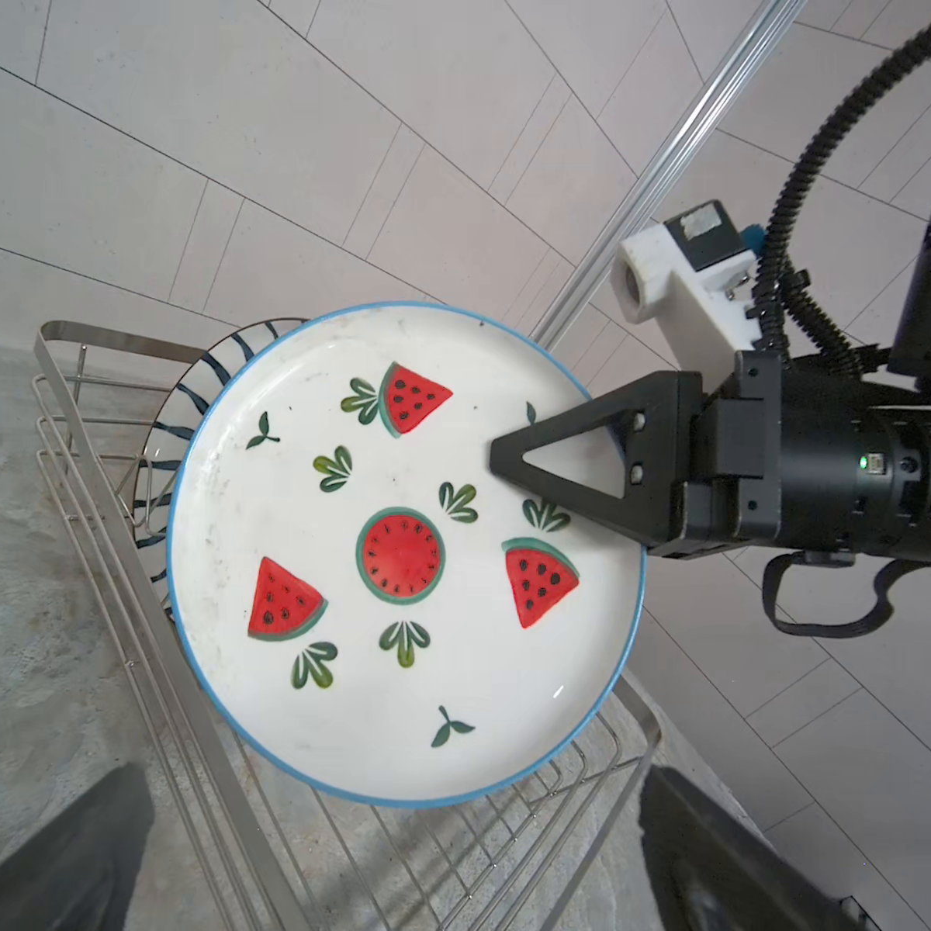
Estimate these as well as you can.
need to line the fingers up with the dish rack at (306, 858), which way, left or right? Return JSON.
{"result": "left"}

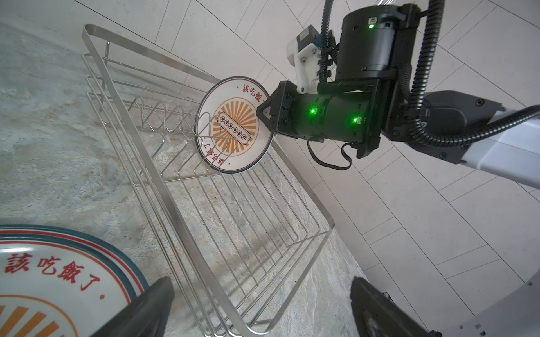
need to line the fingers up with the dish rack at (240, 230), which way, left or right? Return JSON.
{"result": "left"}

